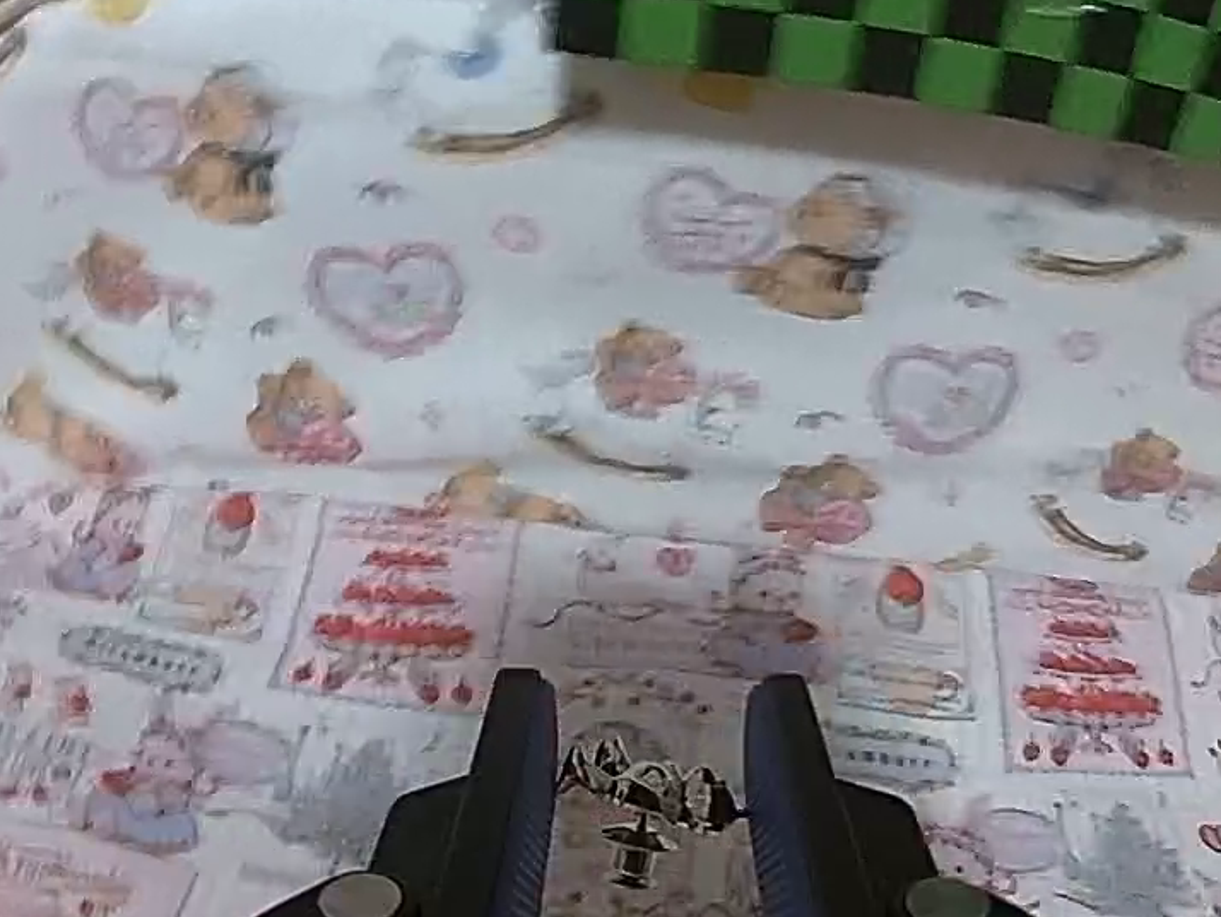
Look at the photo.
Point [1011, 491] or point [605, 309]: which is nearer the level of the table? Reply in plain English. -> Of point [1011, 491] and point [605, 309], point [1011, 491] is lower.
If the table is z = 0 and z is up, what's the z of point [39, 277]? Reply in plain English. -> Measured up from the table, point [39, 277] is at 7.3 cm.
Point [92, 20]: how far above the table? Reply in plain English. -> Measured up from the table, point [92, 20] is at 14.0 cm.
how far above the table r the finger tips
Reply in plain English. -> The fingertips are 8.4 cm off the table.
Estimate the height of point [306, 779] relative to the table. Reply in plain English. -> Relative to the table, the height of point [306, 779] is 0.0 cm.
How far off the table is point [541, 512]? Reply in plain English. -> Point [541, 512] is 1.7 cm above the table.
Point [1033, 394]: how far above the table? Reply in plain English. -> Relative to the table, the height of point [1033, 394] is 6.9 cm.
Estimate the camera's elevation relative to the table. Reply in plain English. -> The lens's height over the table is 18.5 cm.
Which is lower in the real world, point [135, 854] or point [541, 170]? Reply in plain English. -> The one that's lower is point [135, 854].
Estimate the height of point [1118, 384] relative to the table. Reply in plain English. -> Relative to the table, the height of point [1118, 384] is 7.6 cm.
